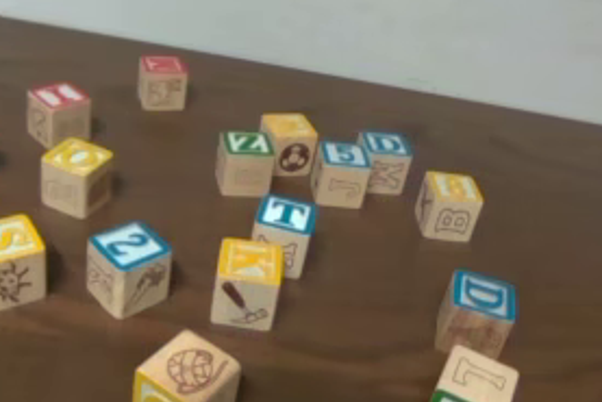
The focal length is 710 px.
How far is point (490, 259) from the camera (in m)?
0.43
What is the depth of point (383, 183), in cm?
46.4
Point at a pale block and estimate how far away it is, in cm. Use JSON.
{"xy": [129, 250], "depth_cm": 32.9}
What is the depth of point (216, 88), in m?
0.56
